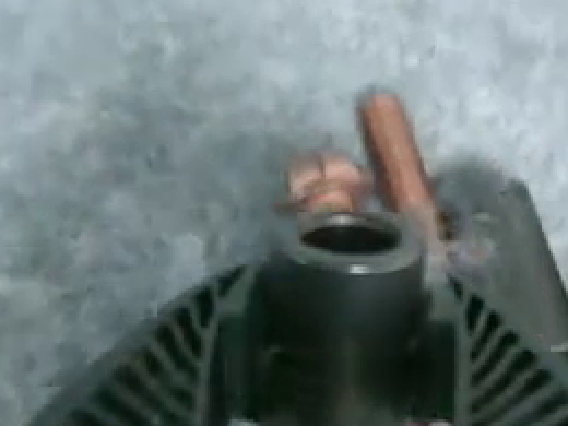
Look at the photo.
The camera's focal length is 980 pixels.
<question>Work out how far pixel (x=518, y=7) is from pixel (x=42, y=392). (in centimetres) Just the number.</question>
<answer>12.3</answer>
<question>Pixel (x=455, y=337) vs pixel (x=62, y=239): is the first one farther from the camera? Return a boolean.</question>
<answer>false</answer>
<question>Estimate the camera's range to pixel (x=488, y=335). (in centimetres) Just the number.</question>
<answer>11.1</answer>
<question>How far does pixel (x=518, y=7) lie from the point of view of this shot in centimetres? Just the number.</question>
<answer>20.7</answer>
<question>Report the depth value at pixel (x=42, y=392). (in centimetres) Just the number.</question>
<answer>19.6</answer>
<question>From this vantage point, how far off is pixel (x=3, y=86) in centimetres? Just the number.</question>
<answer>21.8</answer>
